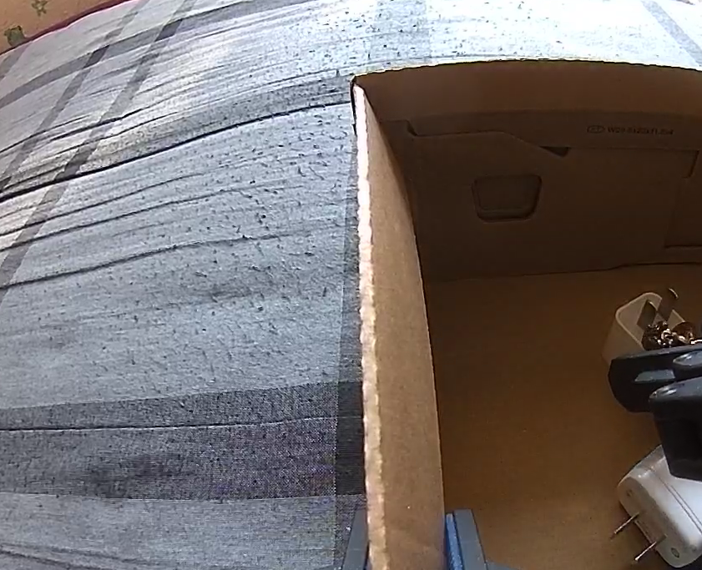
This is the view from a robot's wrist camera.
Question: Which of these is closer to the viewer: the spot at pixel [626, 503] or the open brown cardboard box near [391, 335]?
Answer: That would be the open brown cardboard box near [391, 335].

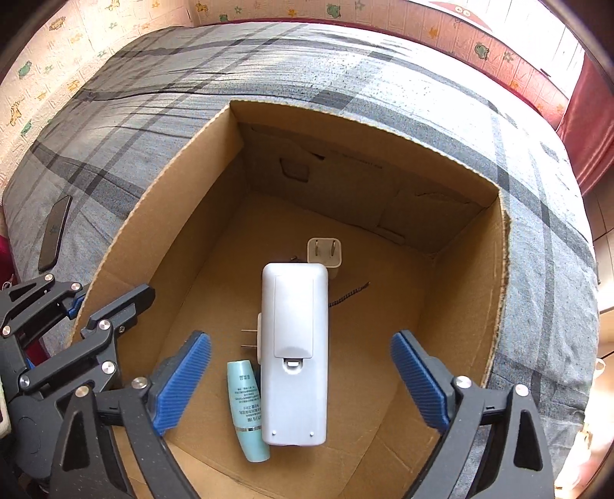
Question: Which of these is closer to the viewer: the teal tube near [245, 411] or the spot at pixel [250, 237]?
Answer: That would be the teal tube near [245, 411].

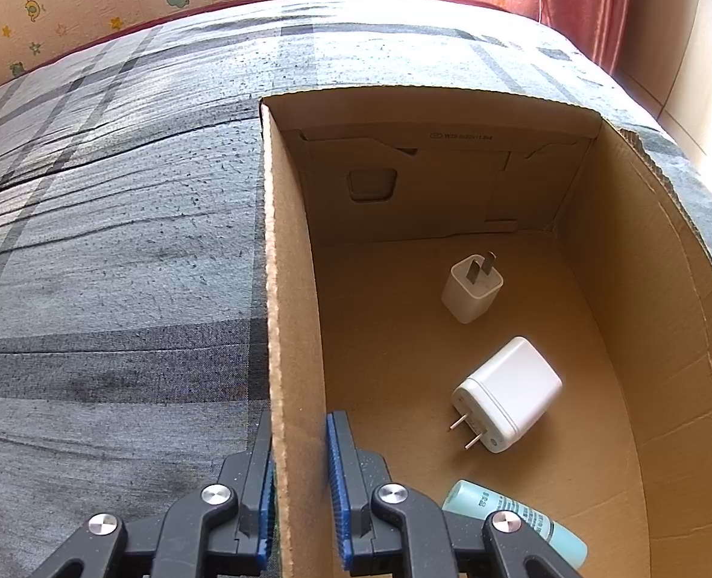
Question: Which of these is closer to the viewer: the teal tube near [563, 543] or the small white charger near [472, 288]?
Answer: That would be the teal tube.

